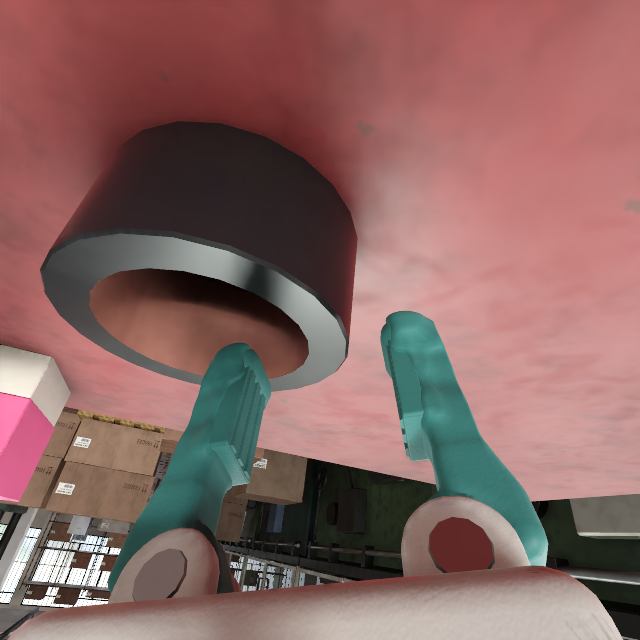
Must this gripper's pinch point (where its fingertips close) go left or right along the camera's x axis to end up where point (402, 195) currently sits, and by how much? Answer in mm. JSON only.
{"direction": "right", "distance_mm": 28}

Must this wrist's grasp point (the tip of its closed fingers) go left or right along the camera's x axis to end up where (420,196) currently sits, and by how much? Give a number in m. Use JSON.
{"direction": "right", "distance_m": 0.034}

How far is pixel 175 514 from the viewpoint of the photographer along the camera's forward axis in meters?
0.076

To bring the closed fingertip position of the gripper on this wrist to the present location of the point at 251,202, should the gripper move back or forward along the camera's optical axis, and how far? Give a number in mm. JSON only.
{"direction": "back", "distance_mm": 20}

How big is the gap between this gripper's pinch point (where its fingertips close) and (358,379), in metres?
0.152

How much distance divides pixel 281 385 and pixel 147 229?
0.093m

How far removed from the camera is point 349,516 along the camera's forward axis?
280.8cm

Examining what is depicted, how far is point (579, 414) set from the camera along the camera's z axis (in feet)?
0.910

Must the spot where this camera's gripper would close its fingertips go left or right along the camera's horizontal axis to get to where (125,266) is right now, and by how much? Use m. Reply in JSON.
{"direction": "left", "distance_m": 0.055}

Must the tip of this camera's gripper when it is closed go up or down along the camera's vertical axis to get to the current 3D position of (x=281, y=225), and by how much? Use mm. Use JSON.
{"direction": "up", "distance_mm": 39}

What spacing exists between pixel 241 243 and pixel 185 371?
90mm

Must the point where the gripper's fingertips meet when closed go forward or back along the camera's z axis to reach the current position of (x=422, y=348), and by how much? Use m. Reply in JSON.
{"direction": "back", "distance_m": 0.022}

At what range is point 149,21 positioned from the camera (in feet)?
0.311

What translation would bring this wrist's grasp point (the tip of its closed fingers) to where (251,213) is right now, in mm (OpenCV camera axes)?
(-19, -41, -22)

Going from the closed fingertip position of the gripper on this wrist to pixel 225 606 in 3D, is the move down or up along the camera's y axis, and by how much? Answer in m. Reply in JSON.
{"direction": "down", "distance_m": 0.021}

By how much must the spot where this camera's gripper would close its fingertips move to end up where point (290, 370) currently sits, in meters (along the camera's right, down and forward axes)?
(-0.013, 0.008, 0.031)

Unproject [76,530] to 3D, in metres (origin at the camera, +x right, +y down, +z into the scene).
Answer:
(-4.397, 3.801, 6.776)

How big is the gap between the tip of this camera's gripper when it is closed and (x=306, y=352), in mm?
22

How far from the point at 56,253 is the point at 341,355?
0.091 meters

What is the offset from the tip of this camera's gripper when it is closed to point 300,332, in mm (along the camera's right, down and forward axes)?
(-9, -7, 37)
